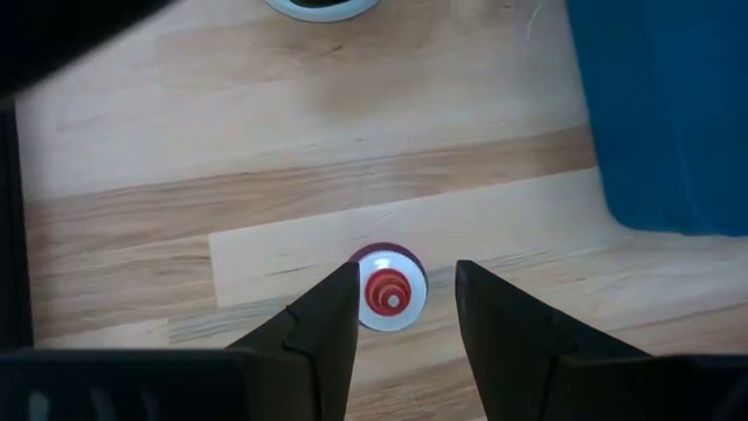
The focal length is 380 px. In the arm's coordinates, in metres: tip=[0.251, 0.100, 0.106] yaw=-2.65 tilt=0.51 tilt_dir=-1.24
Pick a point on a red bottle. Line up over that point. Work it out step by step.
Red bottle: at (389, 290)
Going straight down, the gripper lands at: (402, 279)
Error right in the picture ≈ -0.004 m
Error up in the picture ≈ -0.003 m
Picture right, in the arm's axes = (cos(yaw), sin(yaw)) = (cos(-2.65), sin(-2.65)) = (-0.882, -0.472)
Picture up, in the arm's axes = (-sin(yaw), cos(yaw)) = (0.472, -0.882)
Move = error right × picture right + error up × picture up = -0.004 × (-0.882, -0.472) + (-0.003) × (0.472, -0.882) = (0.002, 0.005) m
New position = tip + move = (0.251, 0.100) + (0.002, 0.005) = (0.253, 0.105) m
Distance to move = √(0.002² + 0.005²) = 0.005 m
Already lined up (within 0.02 m)? 0.005 < 0.02, so yes
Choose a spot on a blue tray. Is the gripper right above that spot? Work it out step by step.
Blue tray: at (666, 111)
Going straight down, the gripper lands at: (402, 279)
Error right in the picture ≈ 0.128 m
Error up in the picture ≈ 0.076 m
Picture right, in the arm's axes = (cos(yaw), sin(yaw)) = (cos(-2.65), sin(-2.65)) = (-0.882, -0.472)
Picture up, in the arm's axes = (-sin(yaw), cos(yaw)) = (0.472, -0.882)
Move = error right × picture right + error up × picture up = 0.128 × (-0.882, -0.472) + 0.076 × (0.472, -0.882) = (-0.077, -0.127) m
New position = tip + move = (0.251, 0.100) + (-0.077, -0.127) = (0.174, -0.027) m
Distance to move = √((-0.077)² + (-0.127)²) = 0.149 m
Lined up (within 0.02 m)? 0.149 ≥ 0.02, so no
